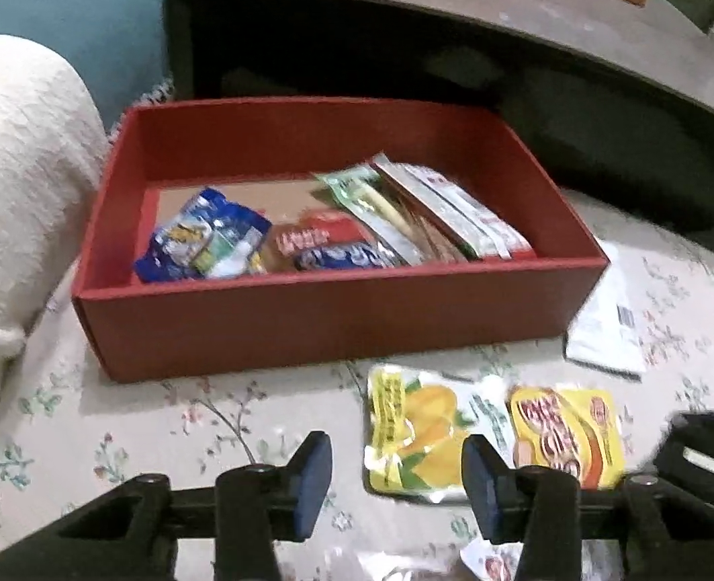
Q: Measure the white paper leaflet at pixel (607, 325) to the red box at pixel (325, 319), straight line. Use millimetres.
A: That's roughly 203 millimeters.
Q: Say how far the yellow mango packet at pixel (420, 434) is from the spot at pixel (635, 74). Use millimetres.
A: They're about 311 millimeters apart.
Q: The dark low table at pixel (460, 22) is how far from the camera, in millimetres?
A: Close to 320 millimeters.
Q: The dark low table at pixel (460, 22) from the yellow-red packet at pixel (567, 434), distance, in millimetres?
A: Roughly 286 millimeters.
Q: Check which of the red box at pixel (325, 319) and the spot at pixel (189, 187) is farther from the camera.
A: The spot at pixel (189, 187), I'd say.
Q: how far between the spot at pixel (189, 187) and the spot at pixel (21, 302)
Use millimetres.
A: Roughly 172 millimeters.
